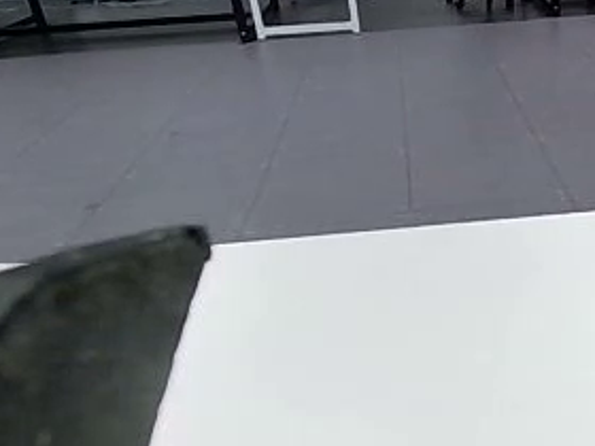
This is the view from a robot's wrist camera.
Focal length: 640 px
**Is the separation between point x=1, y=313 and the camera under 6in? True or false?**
true

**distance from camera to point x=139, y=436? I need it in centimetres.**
8.6cm

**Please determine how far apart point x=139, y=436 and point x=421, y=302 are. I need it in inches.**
11.2in

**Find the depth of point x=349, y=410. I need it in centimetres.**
29.8cm

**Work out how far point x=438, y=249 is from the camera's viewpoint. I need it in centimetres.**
39.6cm

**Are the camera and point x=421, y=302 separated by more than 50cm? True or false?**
false

